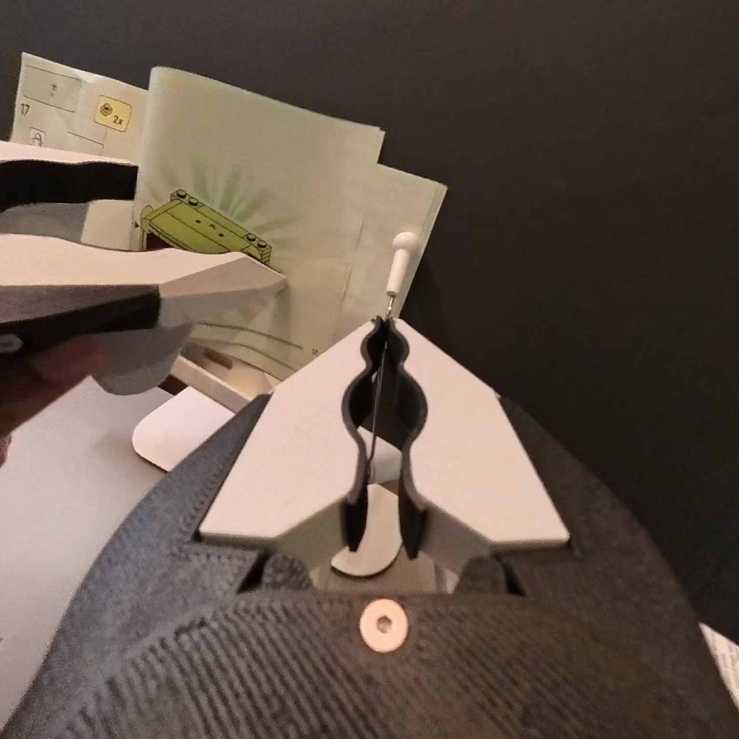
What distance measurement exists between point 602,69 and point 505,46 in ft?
0.107

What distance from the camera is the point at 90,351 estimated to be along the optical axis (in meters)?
0.125

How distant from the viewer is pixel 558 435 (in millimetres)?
143

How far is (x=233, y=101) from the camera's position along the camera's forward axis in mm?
160

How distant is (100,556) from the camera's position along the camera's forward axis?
65 mm

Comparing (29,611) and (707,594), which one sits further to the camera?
(29,611)

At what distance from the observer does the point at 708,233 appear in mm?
112

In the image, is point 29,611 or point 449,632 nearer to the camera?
point 449,632

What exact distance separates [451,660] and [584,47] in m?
0.163

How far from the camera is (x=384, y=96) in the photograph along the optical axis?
145 mm

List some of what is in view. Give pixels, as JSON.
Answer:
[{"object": "wire page clip", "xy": [402, 260]}]

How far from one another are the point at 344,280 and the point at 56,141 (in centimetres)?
18.7

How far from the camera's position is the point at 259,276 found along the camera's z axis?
0.155 m

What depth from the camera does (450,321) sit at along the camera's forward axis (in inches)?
5.97

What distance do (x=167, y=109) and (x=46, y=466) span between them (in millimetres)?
260

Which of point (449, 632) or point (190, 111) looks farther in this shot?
point (190, 111)

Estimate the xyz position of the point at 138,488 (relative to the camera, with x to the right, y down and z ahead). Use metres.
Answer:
(-0.162, 0.083, 0.289)

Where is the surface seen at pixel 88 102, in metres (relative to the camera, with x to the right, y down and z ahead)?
(-0.142, -0.137, 0.201)
